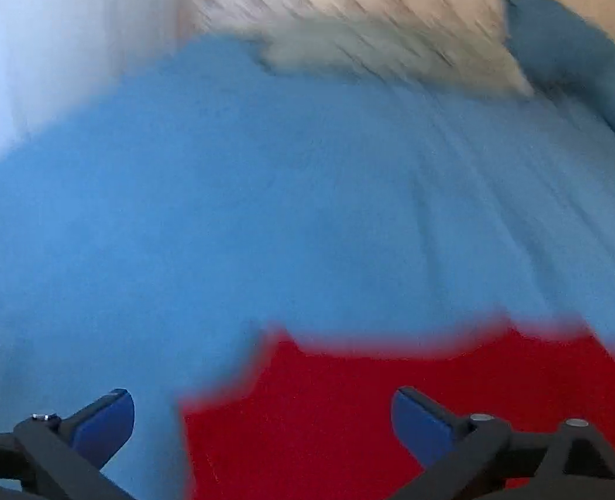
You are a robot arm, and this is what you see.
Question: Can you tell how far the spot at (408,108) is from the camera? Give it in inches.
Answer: Approximately 30.0 inches

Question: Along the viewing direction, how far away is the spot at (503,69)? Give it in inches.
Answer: Approximately 37.3 inches

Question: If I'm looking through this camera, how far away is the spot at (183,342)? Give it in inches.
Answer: Approximately 10.8 inches

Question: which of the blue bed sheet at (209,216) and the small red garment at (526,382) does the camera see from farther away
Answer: The blue bed sheet

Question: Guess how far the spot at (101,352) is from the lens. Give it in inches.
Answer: Approximately 10.2 inches

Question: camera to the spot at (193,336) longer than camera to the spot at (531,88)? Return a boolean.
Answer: False

